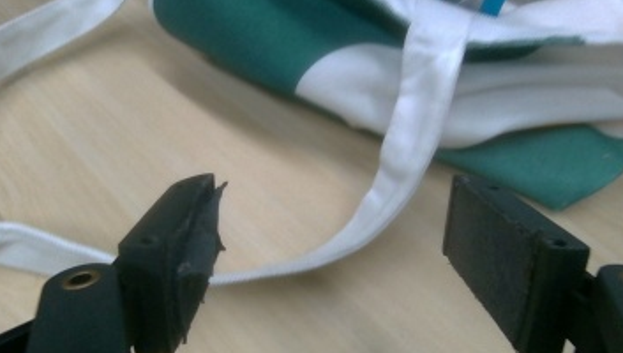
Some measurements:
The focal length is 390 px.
**Question:** Give me the direct distance from the strap near (382, 180) to the spot at (4, 76). Measure in cm. Roughly is fine.
**Answer:** approx. 24 cm

**Question:** I'm trying to tell which is farther from the camera, the spot at (523, 228) or the strap near (382, 180).
**Answer:** the strap near (382, 180)

**Question:** How far back from the spot at (433, 350) is the spot at (45, 27) along the optical axis (cm)? Roughly is fine.
**Answer:** approx. 8 cm

**Question:** How far into the scene is the spot at (343, 71), counting from the camera (cm)? Roughly is fine.
**Answer:** approx. 18 cm

**Question:** So how far away from us is the spot at (4, 76) in this picture (cm)? Roughly is fine.
**Answer:** approx. 23 cm

**Question:** Let me know the depth of the spot at (389, 217). Measure in cm. Roughly is fine.
**Answer:** approx. 15 cm

**Question:** For this image, determine the depth of the spot at (373, 228). Measure in cm. Roughly is fine.
**Answer:** approx. 16 cm

**Question:** Measure the straight-line distance from the spot at (433, 350) to the spot at (389, 217). Measure in cm. Roughly is fine.
**Answer:** approx. 5 cm

